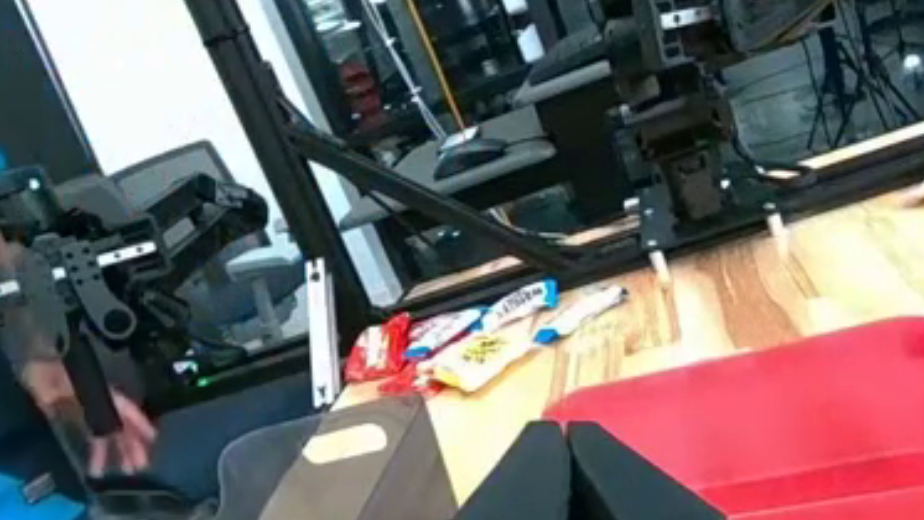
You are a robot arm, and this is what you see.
The left/right displacement of the pink bin at (803,454) relative to the tool tip is 13.8 cm right.
Measured from the camera, the pink bin at (803,454) is 39.0 cm away.
Measured in the wrist cam image, the pink bin at (803,454)'s vertical distance from the end effector's aim line is 14.4 cm down.
